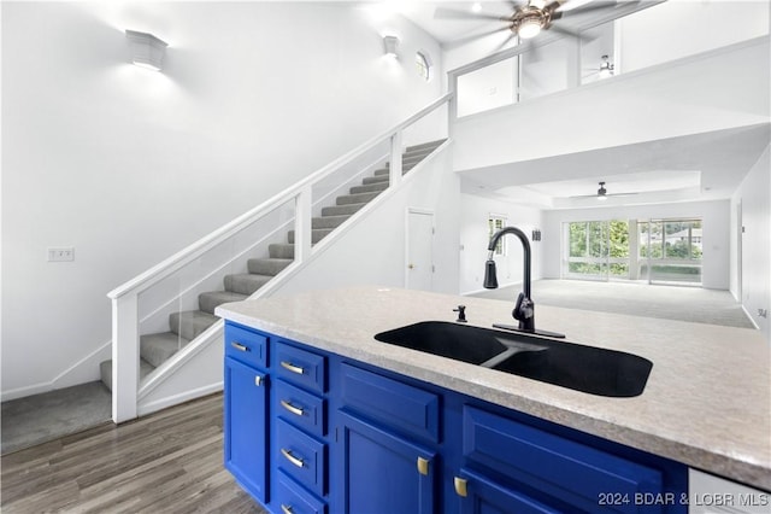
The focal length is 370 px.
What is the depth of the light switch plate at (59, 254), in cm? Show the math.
Edges: (47, 254), (74, 254)
Physical size ≈ 23.4 cm
Apparent size = 74 - 47 = 27 px
Depth = focal length × physical size / apparent size = 370 × 23.4 / 27 = 320.7 cm
